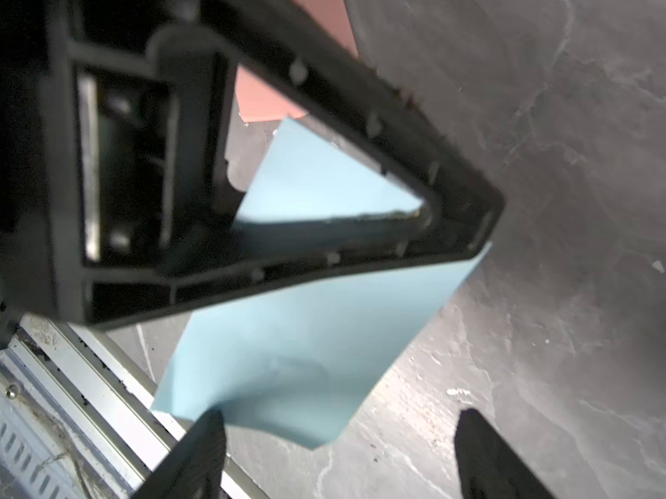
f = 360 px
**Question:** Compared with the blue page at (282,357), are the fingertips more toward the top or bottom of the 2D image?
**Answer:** bottom

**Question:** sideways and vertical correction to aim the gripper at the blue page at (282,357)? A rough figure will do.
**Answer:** 11 mm left / 21 mm up

